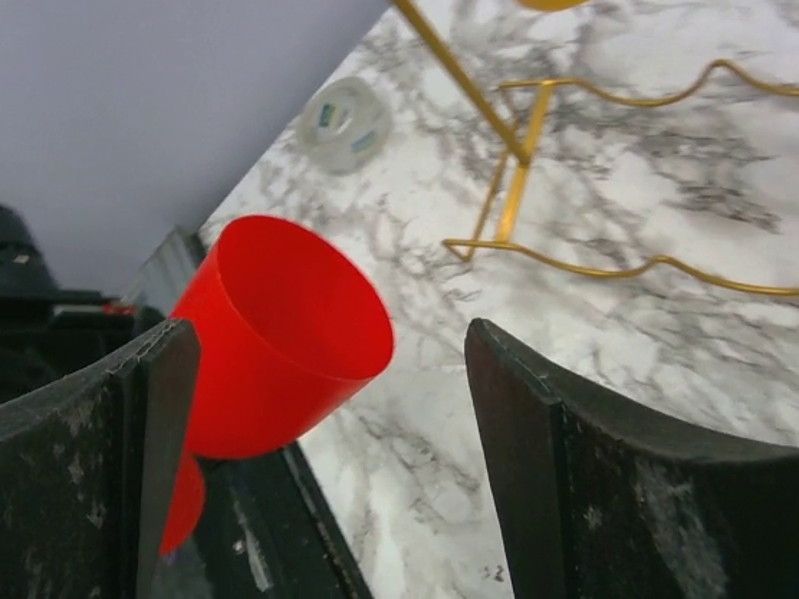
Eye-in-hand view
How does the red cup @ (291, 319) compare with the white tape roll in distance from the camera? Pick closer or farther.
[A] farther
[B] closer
B
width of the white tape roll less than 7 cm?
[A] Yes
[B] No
B
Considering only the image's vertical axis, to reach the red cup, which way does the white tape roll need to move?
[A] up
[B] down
B
